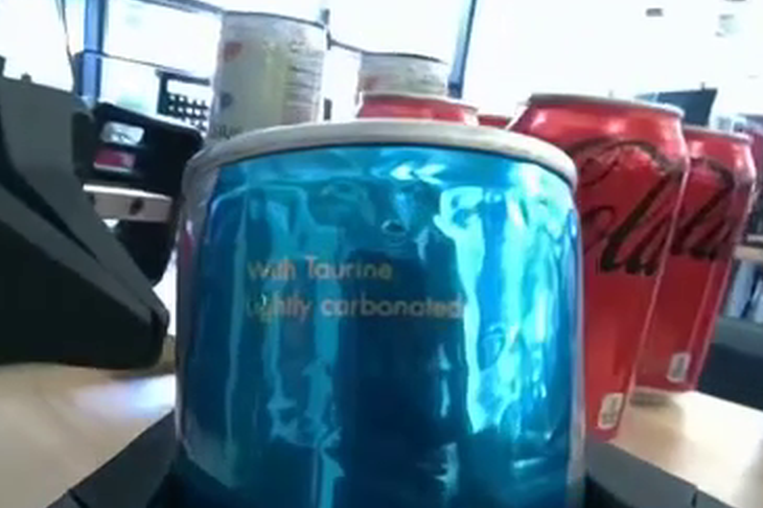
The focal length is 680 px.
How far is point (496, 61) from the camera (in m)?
4.420
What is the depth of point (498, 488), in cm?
6.6
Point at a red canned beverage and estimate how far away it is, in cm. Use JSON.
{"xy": [619, 136], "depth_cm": 21.5}
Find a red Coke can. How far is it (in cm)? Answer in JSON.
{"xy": [722, 172], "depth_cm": 28.4}
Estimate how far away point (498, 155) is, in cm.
6.9
